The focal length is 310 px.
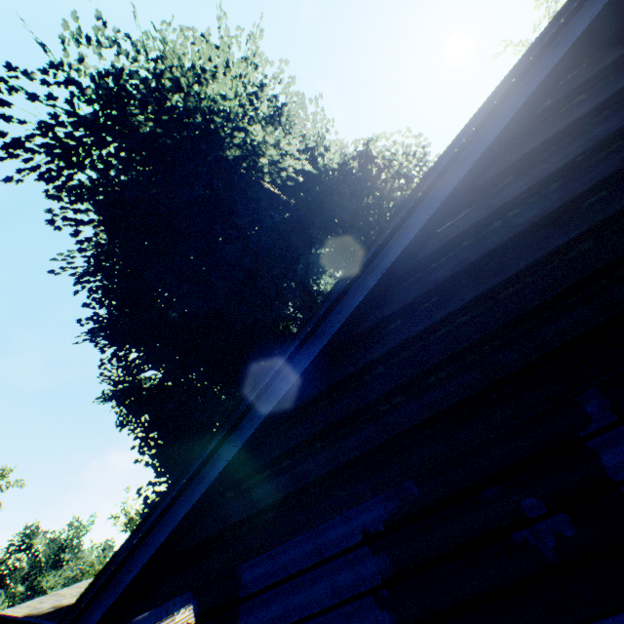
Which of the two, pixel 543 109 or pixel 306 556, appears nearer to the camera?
pixel 306 556

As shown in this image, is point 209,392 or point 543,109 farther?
point 209,392

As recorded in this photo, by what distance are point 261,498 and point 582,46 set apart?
459 centimetres

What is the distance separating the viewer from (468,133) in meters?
2.23

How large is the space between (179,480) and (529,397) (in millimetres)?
2530

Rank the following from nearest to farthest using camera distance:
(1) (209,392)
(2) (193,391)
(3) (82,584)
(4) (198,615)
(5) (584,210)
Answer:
(5) (584,210) < (4) (198,615) < (1) (209,392) < (2) (193,391) < (3) (82,584)

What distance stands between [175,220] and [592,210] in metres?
12.2

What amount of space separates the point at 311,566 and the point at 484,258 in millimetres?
2680

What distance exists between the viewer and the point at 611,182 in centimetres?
227

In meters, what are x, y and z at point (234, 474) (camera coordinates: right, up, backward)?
(-0.69, -1.44, -2.77)

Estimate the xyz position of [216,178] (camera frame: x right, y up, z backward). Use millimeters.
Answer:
(-3916, 5482, -12852)

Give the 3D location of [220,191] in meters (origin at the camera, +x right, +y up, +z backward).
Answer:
(-3.74, 4.94, -12.80)

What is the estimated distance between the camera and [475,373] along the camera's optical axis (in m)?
2.24

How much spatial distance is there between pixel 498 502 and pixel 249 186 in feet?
45.2

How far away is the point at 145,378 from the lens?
26328mm

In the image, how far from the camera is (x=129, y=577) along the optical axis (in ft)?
7.66

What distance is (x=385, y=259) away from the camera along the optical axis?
2279 millimetres

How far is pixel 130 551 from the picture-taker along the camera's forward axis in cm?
233

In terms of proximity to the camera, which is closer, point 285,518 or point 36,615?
point 285,518

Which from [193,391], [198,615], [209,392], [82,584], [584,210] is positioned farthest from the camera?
[82,584]

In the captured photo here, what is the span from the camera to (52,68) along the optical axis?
955 centimetres

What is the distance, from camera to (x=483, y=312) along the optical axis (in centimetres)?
235

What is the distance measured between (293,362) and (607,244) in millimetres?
2337
